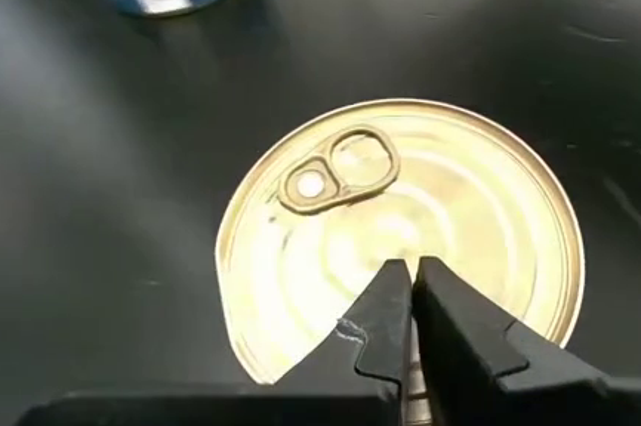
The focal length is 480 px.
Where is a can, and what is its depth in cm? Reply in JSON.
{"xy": [401, 178], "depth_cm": 13.6}
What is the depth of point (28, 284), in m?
0.17
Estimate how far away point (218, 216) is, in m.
0.17
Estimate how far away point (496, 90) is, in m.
0.19
